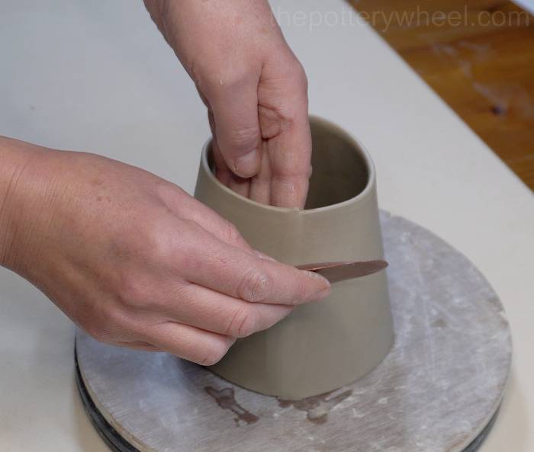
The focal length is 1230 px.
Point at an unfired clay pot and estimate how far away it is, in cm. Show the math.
Pixel: (314, 238)
Edges: (307, 396), (319, 120)
Span in the image = √((319 - 307)² + (396 - 120)²) = 276 px
Actual span ≈ 15.0 cm
Depth = focal length · actual span / span in the image = 1230 · 15.0 / 276 = 66.8 cm
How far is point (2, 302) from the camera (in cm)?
75.2
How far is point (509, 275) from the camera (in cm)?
78.9
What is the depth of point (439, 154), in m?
0.899
